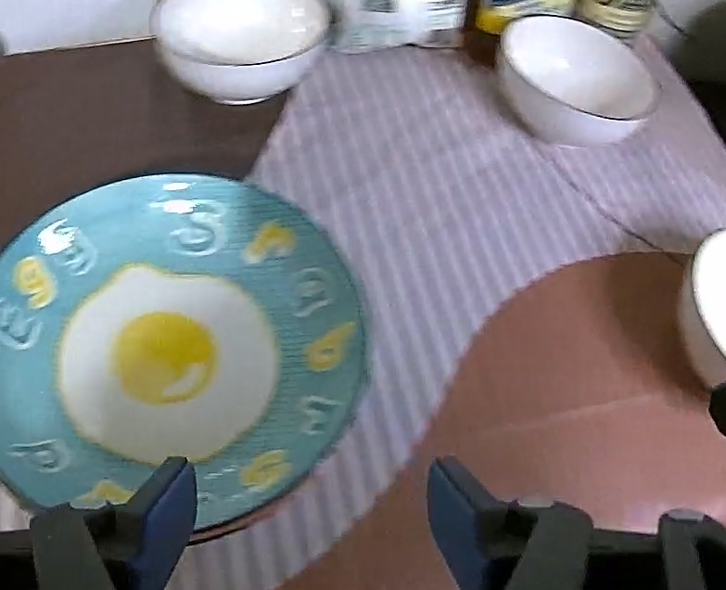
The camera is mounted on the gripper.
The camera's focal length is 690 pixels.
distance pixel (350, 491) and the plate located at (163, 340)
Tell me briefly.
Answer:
The real-world distance between pixel (350, 491) and the plate located at (163, 340) is approximately 119 mm.
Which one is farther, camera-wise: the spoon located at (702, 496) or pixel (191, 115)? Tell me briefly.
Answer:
I can't tell, because I don't see any spoon.
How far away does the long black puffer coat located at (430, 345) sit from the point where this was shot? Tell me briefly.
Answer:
I can't find the long black puffer coat in this picture.
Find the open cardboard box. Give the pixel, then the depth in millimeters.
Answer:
I don't see the open cardboard box anywhere in the frame.
